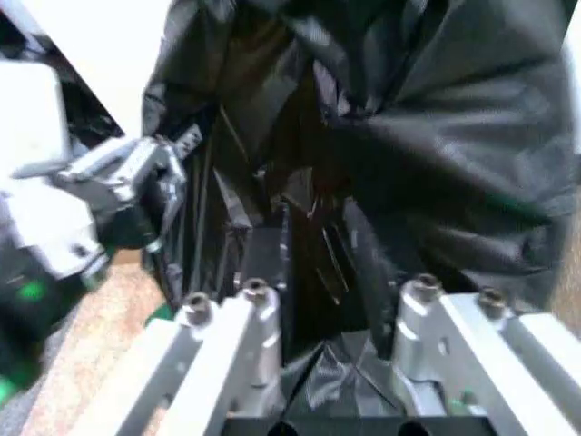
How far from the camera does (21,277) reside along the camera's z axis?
0.162 metres

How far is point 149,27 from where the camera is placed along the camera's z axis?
0.600m

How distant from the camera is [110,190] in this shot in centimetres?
18.9

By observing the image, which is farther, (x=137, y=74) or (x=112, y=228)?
(x=137, y=74)

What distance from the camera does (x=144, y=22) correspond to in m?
0.593

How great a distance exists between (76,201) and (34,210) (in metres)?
0.020

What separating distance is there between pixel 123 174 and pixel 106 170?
0.013 m

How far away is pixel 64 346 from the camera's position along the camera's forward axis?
731 millimetres

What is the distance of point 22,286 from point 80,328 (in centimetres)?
71.4

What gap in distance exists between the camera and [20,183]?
0.549 ft

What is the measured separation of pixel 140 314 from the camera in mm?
698

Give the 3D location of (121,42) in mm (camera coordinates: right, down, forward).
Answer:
(-370, -296, 654)

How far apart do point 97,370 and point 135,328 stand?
10.4cm

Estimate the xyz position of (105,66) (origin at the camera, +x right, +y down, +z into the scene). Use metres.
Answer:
(-0.454, -0.286, 0.734)

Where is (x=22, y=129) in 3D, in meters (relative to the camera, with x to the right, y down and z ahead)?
(-0.149, -0.038, 0.165)

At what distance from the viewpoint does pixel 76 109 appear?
2.823 ft

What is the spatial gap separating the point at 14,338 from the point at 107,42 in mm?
669

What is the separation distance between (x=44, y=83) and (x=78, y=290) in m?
0.095

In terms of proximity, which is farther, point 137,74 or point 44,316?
point 137,74

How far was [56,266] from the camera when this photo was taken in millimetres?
172
